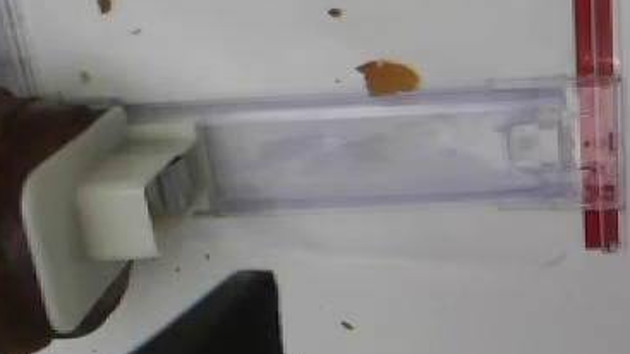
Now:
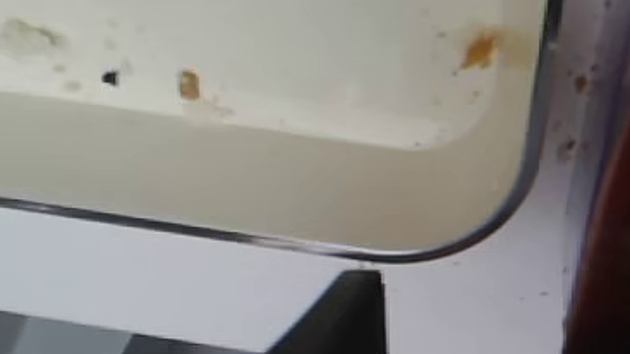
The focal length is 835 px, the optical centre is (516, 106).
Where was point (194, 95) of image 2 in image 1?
out of view
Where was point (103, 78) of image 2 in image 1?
out of view
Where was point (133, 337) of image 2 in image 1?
out of view
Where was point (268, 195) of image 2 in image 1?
out of view
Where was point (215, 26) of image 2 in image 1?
out of view
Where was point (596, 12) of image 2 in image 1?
out of view
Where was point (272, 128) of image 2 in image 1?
out of view
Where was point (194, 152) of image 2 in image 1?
out of view
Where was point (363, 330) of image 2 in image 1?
on the gripper
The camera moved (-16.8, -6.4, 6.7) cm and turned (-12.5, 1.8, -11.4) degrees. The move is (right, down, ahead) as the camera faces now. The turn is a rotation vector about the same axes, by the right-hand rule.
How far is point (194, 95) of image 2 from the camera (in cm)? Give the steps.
Same point in image 1: out of view, so can't triangulate
Estimated depth ≈ 17.6 cm
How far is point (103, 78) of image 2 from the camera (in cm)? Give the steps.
Same point in image 1: out of view, so can't triangulate
Estimated depth ≈ 17.6 cm
